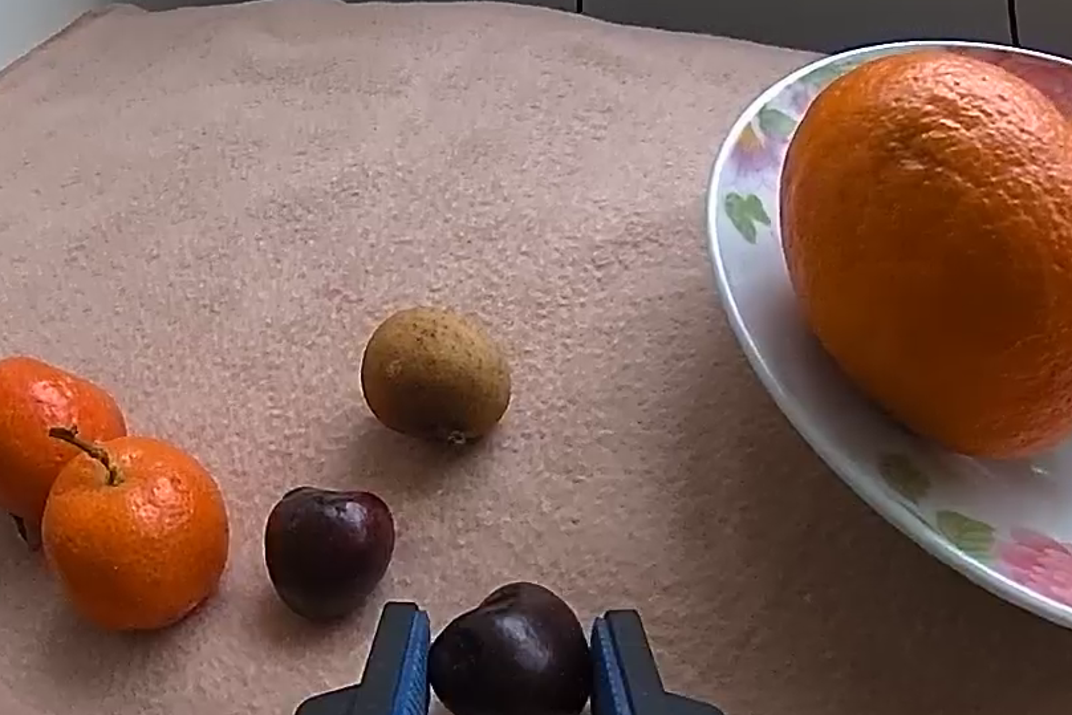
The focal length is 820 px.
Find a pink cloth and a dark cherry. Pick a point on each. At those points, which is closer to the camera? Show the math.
Pink cloth: pixel (181, 207), depth: about 24.4 cm
Dark cherry: pixel (506, 662), depth: about 11.7 cm
Comparison: 11.7 < 24.4
Answer: dark cherry
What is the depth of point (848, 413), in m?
0.124
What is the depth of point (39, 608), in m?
0.154
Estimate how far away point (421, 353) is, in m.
0.154
